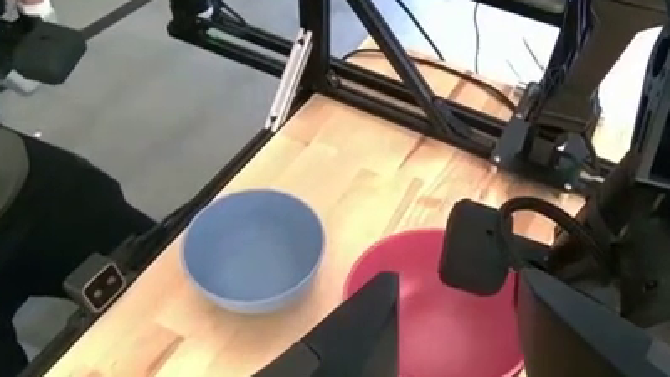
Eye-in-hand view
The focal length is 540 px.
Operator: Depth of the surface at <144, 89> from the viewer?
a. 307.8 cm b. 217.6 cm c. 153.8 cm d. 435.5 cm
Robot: b
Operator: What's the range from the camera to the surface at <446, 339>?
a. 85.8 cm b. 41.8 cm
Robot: b
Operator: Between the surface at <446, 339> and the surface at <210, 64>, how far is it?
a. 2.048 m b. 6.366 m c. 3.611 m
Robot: a
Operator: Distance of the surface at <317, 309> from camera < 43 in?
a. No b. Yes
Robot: b
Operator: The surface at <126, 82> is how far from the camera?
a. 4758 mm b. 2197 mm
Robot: b
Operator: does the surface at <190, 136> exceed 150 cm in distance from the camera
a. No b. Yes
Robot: b
